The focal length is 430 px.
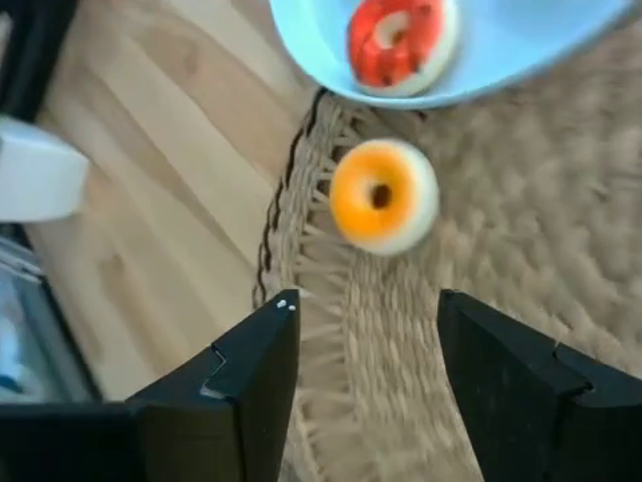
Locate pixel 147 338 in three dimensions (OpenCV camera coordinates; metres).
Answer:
(-0.119, 0.067, 0.304)

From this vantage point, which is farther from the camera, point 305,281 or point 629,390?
point 305,281

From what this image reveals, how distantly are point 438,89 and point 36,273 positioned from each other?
0.395 meters

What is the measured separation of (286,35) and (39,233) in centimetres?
32.6

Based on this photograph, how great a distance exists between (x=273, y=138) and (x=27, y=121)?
0.984 ft

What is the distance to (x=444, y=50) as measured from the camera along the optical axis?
0.165 metres

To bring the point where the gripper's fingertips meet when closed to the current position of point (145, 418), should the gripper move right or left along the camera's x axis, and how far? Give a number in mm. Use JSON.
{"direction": "left", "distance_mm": 28}

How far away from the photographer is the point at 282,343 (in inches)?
3.23

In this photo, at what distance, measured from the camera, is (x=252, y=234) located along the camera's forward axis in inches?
9.79

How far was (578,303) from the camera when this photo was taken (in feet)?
0.496

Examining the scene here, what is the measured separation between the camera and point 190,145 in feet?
0.929

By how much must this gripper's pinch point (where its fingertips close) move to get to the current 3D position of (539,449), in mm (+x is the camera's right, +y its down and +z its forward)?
(19, 14, -45)

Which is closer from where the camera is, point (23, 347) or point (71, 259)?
point (71, 259)

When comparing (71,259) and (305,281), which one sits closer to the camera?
(305,281)

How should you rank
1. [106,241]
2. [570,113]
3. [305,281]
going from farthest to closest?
[106,241], [305,281], [570,113]

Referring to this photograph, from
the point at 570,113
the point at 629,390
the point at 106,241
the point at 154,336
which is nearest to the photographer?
the point at 629,390

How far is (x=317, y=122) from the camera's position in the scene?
220 mm

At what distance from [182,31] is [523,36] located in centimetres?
22.5

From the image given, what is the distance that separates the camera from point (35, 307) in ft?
1.323

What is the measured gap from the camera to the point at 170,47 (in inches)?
11.74

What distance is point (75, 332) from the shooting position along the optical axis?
362 mm

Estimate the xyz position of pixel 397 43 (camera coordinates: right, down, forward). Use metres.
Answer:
(0.031, -0.078, 0.171)

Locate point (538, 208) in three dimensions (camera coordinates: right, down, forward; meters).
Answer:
(0.081, -0.012, 0.160)

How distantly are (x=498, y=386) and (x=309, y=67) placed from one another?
168 millimetres

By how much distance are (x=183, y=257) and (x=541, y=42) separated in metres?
0.228

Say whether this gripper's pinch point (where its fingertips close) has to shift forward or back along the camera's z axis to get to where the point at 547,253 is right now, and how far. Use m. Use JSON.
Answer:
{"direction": "forward", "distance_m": 0.049}

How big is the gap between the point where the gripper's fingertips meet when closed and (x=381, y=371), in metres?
0.098
